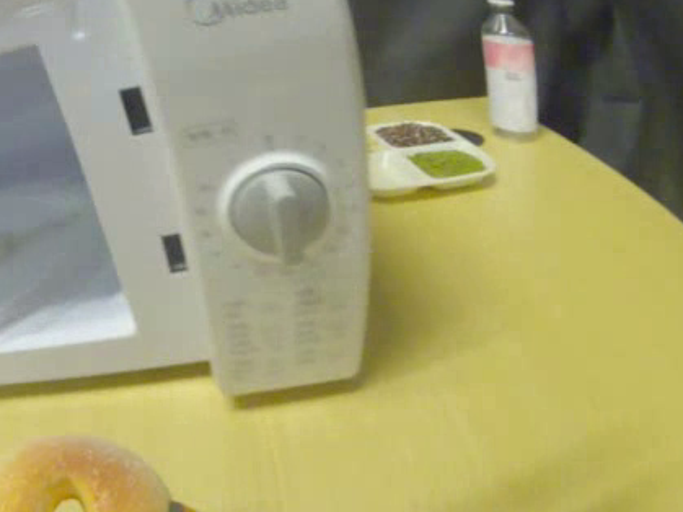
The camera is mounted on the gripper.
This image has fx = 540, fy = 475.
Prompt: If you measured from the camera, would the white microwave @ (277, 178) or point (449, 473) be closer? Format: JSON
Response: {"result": "white microwave @ (277, 178)"}

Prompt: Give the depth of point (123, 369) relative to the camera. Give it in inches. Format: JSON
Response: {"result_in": 11.0}

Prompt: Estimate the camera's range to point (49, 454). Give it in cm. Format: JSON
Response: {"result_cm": 11.5}

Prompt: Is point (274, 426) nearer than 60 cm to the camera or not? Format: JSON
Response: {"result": true}

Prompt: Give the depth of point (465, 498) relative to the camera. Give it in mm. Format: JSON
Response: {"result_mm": 234}

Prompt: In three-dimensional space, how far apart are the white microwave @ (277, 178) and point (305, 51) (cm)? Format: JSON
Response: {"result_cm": 5.6}

